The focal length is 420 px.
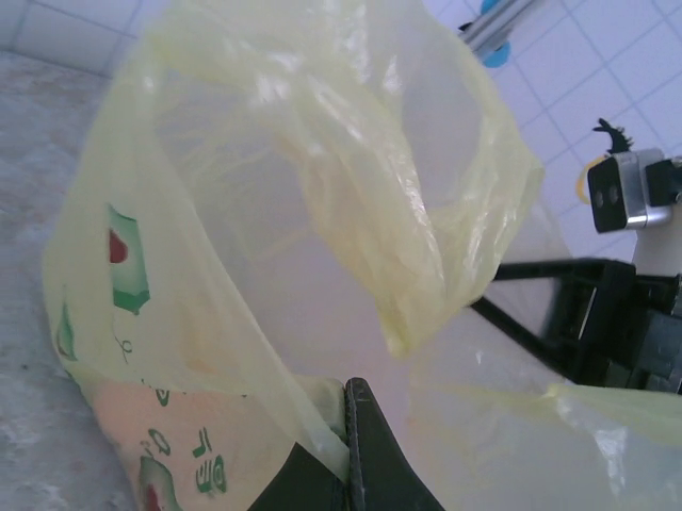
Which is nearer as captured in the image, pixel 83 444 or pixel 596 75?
pixel 83 444

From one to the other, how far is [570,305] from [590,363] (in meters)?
0.031

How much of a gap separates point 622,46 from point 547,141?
0.144 meters

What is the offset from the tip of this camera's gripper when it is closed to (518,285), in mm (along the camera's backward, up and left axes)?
(-142, 17, -100)

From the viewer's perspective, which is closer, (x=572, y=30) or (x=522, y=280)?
(x=522, y=280)

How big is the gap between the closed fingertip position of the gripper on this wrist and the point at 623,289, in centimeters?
18.1

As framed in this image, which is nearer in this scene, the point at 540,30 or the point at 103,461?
the point at 103,461

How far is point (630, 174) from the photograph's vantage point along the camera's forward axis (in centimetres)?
23.2

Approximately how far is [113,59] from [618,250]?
660mm

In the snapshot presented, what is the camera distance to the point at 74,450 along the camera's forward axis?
0.832 ft

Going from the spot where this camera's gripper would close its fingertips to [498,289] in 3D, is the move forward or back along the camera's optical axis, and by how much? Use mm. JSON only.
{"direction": "forward", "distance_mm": 146}

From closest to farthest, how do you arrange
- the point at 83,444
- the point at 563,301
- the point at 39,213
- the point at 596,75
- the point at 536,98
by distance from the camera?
the point at 563,301
the point at 83,444
the point at 39,213
the point at 596,75
the point at 536,98

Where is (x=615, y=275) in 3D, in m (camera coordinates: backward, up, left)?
(-0.207, -0.009, -0.138)

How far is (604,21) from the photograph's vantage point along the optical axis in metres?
0.557

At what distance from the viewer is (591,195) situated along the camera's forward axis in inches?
9.87

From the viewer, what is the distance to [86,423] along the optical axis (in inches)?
10.44

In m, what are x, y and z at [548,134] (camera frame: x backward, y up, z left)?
(-0.606, 0.180, -0.305)

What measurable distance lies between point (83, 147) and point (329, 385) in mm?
377

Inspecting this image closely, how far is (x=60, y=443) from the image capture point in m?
0.251

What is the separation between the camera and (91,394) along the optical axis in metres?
0.249

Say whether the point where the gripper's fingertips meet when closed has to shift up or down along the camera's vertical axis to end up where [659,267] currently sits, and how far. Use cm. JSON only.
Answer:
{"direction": "up", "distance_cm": 2.8}

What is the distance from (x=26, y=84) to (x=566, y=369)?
1.516 ft

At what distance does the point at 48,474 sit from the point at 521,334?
0.931ft

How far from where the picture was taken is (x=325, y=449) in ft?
0.208

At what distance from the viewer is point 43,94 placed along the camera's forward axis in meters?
0.362

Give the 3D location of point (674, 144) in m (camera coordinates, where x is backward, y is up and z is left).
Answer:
(-0.522, 0.143, -0.423)

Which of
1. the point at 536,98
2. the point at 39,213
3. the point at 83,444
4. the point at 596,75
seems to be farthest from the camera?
the point at 536,98
